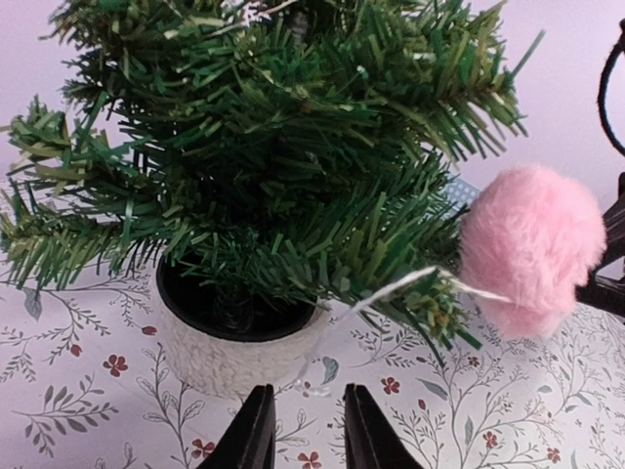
Horizontally in the image, the pot at (222, 363) is, relative to the fluffy pink pompom, to the left.
Camera depth of the pot at (222, 363) relative to the fluffy pink pompom: farther.
Vertical direction in the photo, the fluffy pink pompom to the pot at (222, 363): down.
